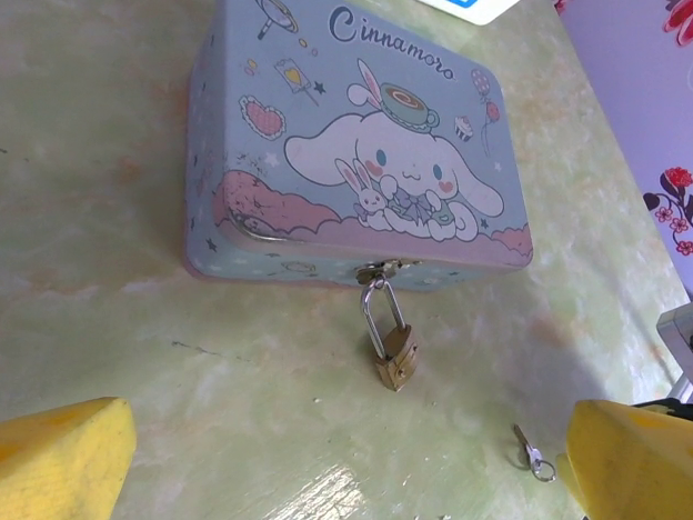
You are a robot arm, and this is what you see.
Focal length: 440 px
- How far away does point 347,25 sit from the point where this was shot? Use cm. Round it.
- 21cm
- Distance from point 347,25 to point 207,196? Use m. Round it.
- 0.11m
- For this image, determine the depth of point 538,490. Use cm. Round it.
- 30cm
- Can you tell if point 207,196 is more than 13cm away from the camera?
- Yep
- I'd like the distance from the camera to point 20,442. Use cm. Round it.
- 7cm
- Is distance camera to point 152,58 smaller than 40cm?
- Yep
